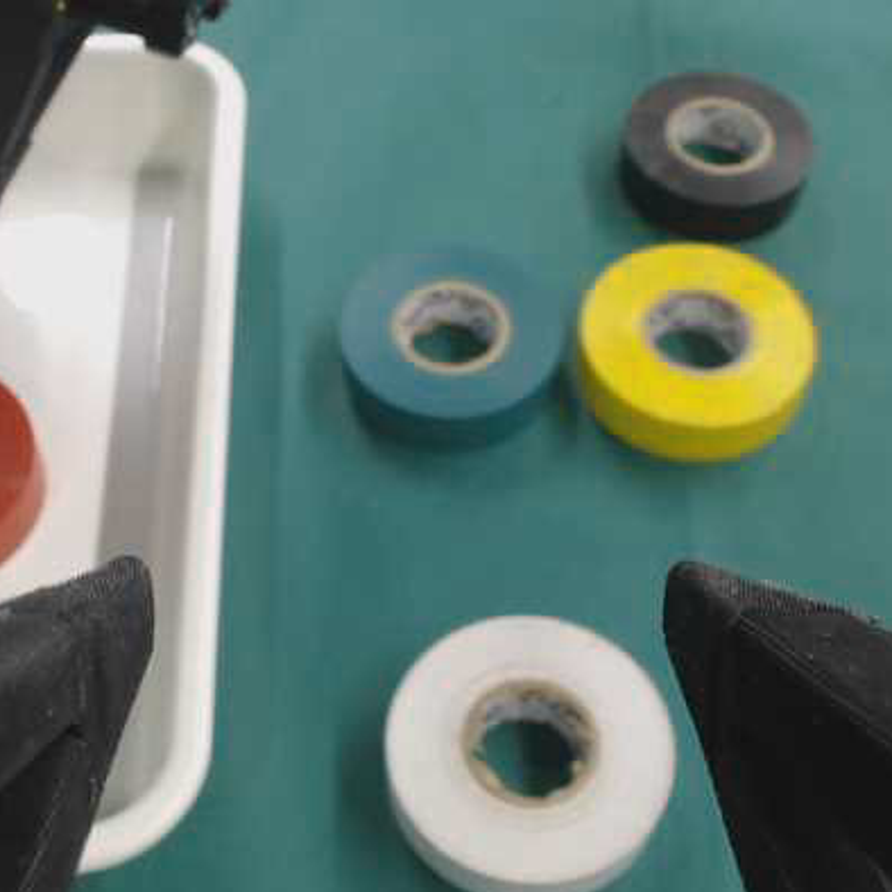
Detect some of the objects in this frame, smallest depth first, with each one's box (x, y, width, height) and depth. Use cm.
yellow tape roll: [580, 245, 237, 217], 45.0 cm
black tape roll: [623, 72, 190, 168], 52.8 cm

